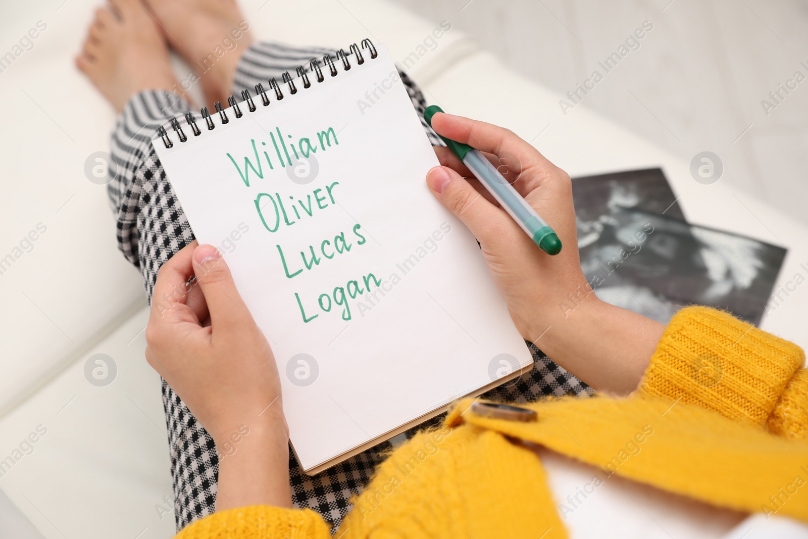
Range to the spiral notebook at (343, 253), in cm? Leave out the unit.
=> 31.6
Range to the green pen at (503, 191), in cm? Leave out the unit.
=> 30.5
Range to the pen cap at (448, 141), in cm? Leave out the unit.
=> 33.5
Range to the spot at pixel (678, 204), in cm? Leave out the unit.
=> 46.2
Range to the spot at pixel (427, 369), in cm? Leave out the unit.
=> 31.0
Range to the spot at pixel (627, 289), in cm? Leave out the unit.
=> 45.2
